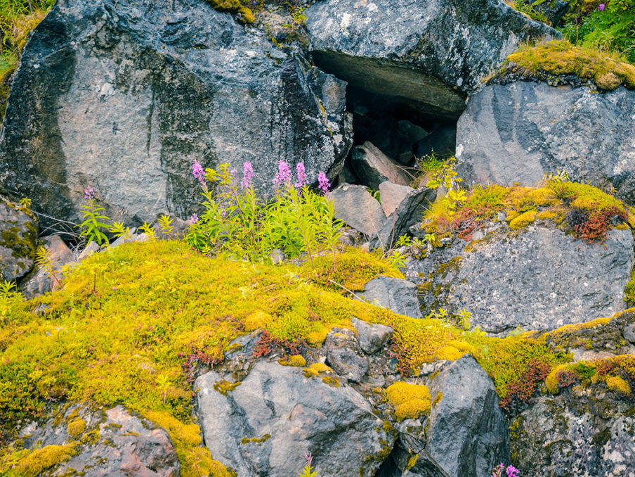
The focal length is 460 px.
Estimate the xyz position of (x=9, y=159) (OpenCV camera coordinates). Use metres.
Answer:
(-5.29, -1.36, 7.80)

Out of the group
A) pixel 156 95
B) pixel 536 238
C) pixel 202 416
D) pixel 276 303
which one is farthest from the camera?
pixel 156 95

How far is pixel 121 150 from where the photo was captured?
826cm

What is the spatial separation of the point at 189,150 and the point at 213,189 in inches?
33.2

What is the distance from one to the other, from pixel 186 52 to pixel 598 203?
739 cm

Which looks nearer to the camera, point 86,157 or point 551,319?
point 551,319

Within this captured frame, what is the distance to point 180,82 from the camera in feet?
27.6

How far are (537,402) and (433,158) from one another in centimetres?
629

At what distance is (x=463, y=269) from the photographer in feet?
23.6

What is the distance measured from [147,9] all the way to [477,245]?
23.6 feet

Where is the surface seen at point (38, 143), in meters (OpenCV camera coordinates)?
(-4.86, -1.66, 7.93)

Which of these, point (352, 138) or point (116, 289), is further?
point (352, 138)

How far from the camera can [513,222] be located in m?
7.36

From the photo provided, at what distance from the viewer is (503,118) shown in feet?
28.6

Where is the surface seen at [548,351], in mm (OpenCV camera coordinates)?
(2591, 1264, 5270)

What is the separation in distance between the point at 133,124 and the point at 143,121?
0.20 metres

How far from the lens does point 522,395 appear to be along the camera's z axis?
16.1 ft

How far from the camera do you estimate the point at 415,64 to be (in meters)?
8.77

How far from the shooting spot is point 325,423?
4.40 m

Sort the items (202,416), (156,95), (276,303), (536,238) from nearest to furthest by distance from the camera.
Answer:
(202,416)
(276,303)
(536,238)
(156,95)

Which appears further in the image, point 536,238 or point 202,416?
point 536,238

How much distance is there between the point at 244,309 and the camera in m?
5.48

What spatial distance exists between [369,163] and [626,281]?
4.97m
